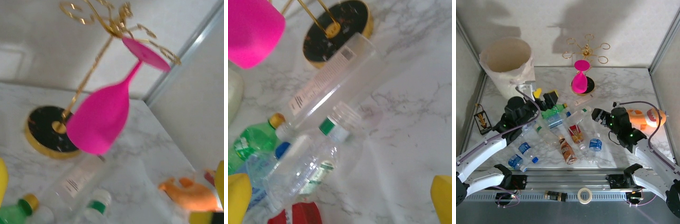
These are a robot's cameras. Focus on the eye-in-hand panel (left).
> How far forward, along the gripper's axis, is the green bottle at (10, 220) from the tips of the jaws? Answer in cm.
9.5 centimeters
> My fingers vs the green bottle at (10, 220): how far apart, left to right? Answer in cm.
13.7 centimeters left
